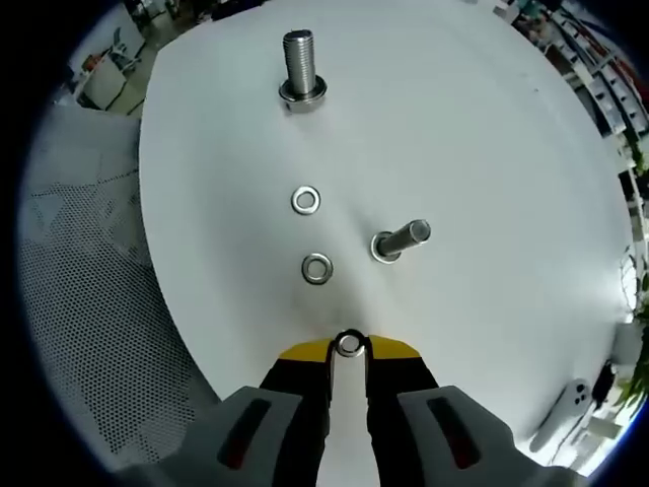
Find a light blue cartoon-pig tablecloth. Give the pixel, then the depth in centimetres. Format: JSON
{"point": null, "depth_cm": null}
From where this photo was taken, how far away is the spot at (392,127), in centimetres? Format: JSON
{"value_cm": 14.7}
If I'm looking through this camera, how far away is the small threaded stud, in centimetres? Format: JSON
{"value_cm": 9.1}
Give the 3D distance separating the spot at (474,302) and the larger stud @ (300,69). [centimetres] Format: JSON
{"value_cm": 20.5}
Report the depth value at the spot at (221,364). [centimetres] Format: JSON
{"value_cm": 11.9}
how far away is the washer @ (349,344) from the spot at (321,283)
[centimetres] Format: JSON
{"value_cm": 4.2}
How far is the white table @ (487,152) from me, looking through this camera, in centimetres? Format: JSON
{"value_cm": 15.1}
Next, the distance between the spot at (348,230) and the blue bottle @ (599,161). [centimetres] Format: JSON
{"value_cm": null}
